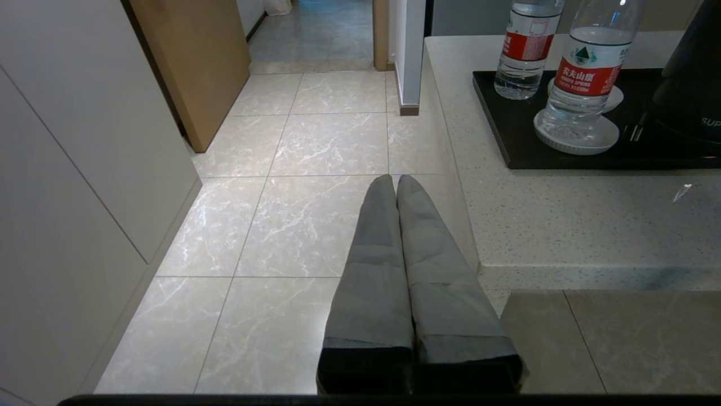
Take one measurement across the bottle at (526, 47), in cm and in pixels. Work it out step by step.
Actual size ≈ 6.0 cm
Edge pixels: (504, 42), (547, 52)
Size in the image = √((547 − 504)² + (52 − 42)²) = 44 px
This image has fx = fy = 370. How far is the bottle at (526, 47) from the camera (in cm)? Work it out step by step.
Distance from the camera = focal length × actual size / size in the image = 370 × 6.0 / 44 = 50.5 cm
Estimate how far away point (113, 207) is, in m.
1.191
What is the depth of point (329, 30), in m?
3.646
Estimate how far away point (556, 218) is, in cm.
38.8
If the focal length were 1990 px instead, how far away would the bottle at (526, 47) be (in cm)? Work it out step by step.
Distance from the camera = focal length × actual size / size in the image = 1990 × 6.0 / 44 = 271.4 cm
